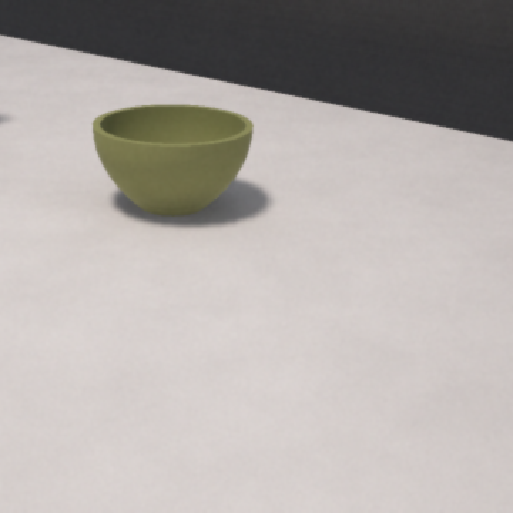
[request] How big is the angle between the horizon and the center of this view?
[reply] roughly 23°
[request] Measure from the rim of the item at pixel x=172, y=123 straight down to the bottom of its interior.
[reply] roughly 4.3 cm
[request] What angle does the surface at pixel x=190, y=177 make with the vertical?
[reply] roughly 21°
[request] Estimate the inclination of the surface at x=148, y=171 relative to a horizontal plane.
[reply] roughly 73°
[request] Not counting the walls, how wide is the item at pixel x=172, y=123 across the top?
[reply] roughly 8.0 cm
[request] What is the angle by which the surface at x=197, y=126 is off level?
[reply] roughly 78°
